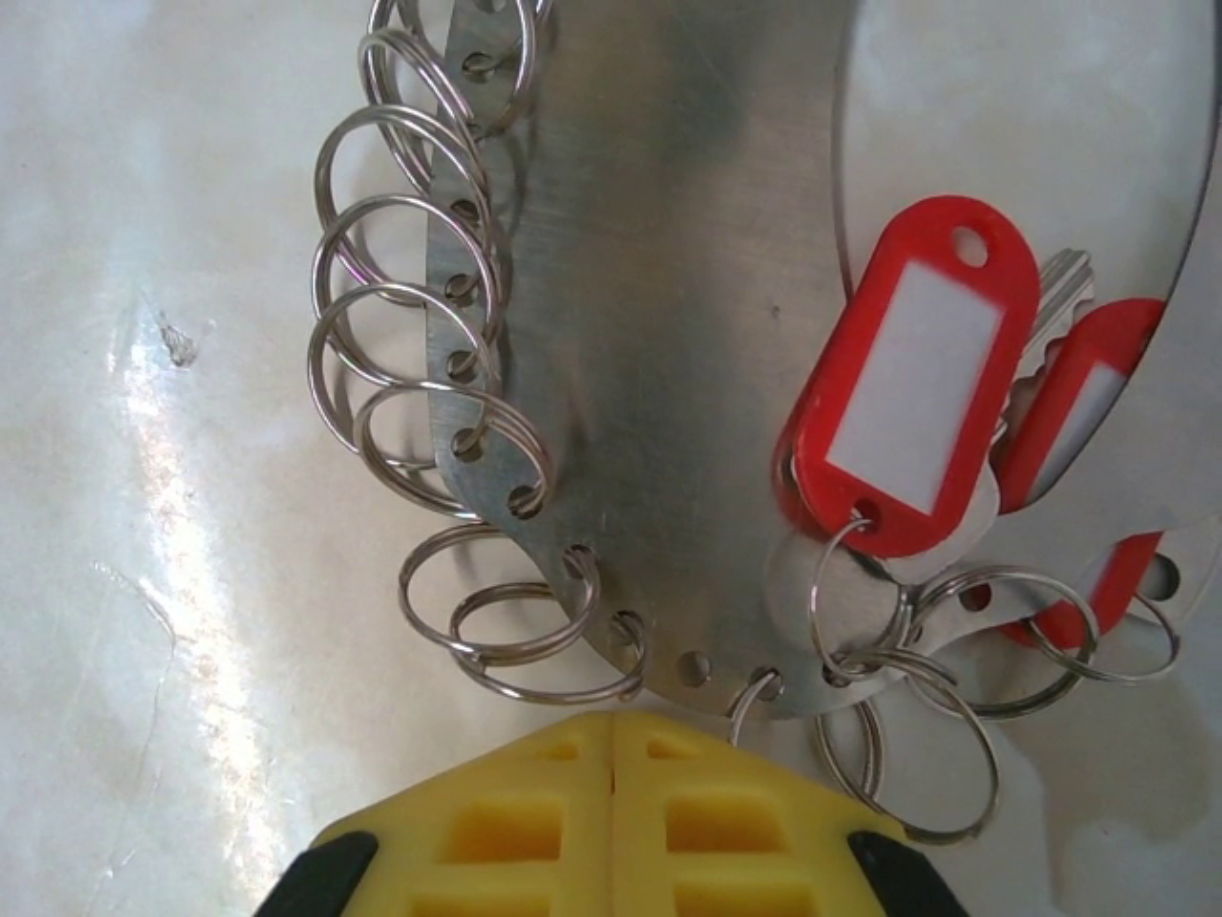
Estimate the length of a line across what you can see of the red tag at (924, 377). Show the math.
True size: about 2.2 cm
Endpoints: (832, 339), (1001, 410)
Size in the image = sqrt((1001 - 832)^2 + (410 - 339)^2) = 183 px
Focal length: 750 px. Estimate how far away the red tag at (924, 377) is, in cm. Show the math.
Depth = focal length * true size / size in the image = 750 * 2.2 / 183 = 9.0 cm
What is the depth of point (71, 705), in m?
0.092
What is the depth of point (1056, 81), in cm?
10.3
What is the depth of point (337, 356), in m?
0.096
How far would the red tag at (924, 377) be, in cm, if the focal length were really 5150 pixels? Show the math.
Depth = focal length * true size / size in the image = 5150 * 2.2 / 183 = 61.9 cm
